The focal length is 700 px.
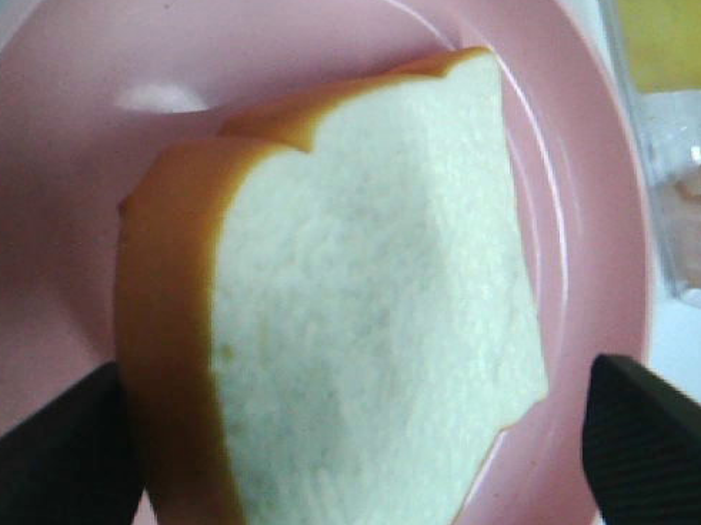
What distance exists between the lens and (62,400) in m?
0.103

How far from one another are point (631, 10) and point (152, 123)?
0.182 m

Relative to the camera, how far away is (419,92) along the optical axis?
13.2 cm

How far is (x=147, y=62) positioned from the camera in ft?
0.496

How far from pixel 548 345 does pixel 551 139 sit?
67 mm

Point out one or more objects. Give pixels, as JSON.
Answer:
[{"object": "slice", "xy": [367, 341]}]

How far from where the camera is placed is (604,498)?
115 millimetres

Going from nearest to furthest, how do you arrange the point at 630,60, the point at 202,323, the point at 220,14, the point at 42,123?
the point at 202,323
the point at 42,123
the point at 220,14
the point at 630,60

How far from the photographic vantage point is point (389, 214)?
126 millimetres

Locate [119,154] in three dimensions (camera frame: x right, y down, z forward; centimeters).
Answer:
(-4.9, -2.3, 15.1)

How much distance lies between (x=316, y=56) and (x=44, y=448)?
0.120 m

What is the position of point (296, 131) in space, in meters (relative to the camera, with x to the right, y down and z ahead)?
(-0.008, -0.020, 0.109)

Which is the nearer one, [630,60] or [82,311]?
[82,311]

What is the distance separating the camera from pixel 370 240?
12.1cm

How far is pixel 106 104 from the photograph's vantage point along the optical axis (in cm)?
14.7

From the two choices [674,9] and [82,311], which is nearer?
[82,311]

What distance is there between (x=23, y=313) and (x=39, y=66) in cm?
4.8

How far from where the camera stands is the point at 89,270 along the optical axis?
14.9 centimetres
